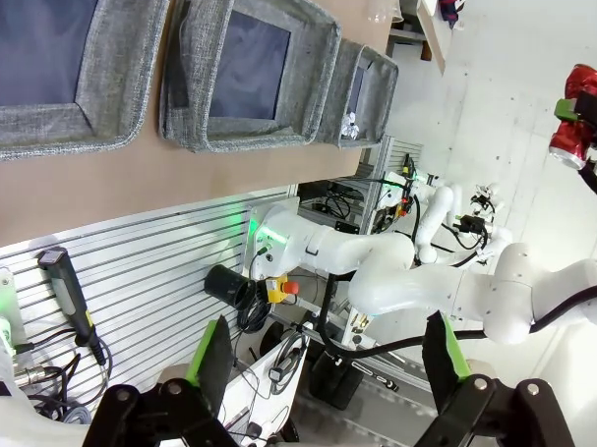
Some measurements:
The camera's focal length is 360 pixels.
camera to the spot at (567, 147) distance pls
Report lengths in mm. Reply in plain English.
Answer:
Measured from the camera, the spot at (567, 147) is 312 mm away.
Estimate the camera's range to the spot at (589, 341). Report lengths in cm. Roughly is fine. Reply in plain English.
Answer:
The spot at (589, 341) lies at roughly 219 cm from the camera.
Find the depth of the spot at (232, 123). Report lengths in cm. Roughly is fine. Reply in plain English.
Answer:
From the viewpoint of this photo, the spot at (232, 123) is 51 cm away.
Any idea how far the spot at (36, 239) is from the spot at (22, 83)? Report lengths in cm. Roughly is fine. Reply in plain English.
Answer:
The straight-line distance between the spot at (36, 239) and the spot at (22, 83) is 27 cm.
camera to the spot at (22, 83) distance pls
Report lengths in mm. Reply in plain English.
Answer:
The distance between the lens and the spot at (22, 83) is 236 mm.
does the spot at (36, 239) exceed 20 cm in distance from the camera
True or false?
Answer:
True.
